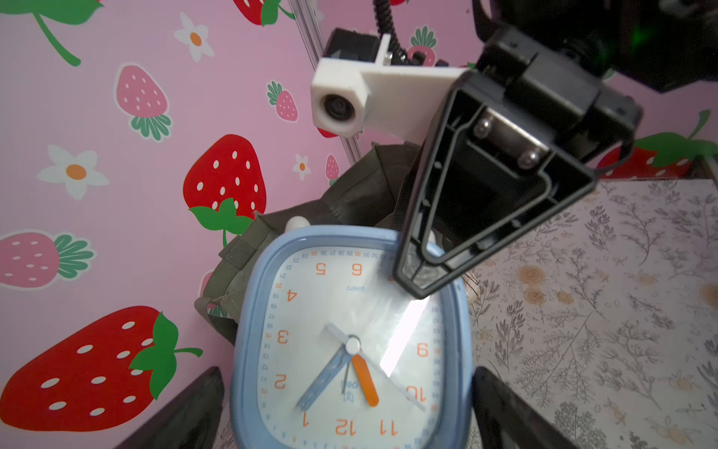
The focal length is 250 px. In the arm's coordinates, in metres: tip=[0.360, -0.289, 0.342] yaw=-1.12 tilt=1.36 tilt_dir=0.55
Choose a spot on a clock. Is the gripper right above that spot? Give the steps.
Clock: pixel (350, 330)
Going straight down, the gripper lands at: (358, 383)
Offset right in the picture ≈ 0.001 m
Offset up in the picture ≈ 0.016 m
Picture right, in the arm's axes = (cos(yaw), sin(yaw)) = (cos(-1.12), sin(-1.12)) = (0.436, -0.900)
Picture up, in the arm's axes = (-sin(yaw), cos(yaw)) = (0.900, 0.436)
Move = offset right × picture right + offset up × picture up = 0.001 × (0.436, -0.900) + 0.016 × (0.900, 0.436) = (0.015, 0.006) m
New position = tip + move = (0.360, -0.289) + (0.015, 0.006) = (0.375, -0.283) m
Length of the move = √(0.015² + 0.006²) = 0.016 m
Lined up (within 0.02 m)? 0.016 < 0.02, so yes
